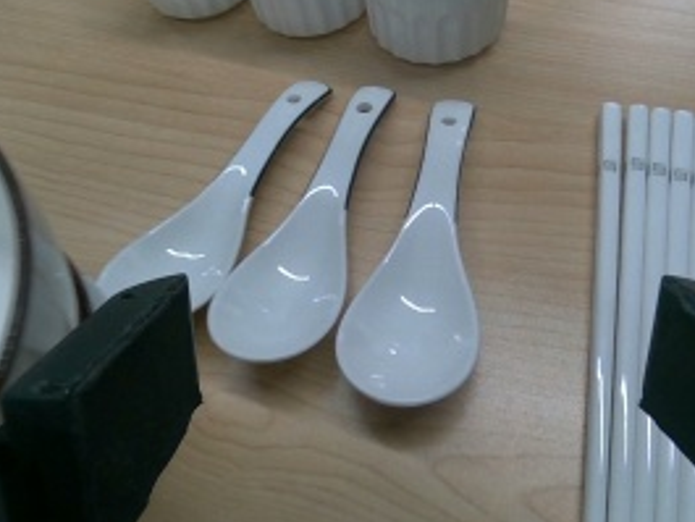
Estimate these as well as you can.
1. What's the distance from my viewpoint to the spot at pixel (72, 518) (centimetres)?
About 6.6 centimetres.
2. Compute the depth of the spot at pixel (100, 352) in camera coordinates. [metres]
About 0.072 metres.
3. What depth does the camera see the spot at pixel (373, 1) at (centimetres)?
About 23.9 centimetres.
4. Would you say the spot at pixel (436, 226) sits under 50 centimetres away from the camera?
Yes.
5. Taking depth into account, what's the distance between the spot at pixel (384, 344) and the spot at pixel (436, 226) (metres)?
About 0.049 metres.
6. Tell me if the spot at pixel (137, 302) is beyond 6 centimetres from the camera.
Yes.
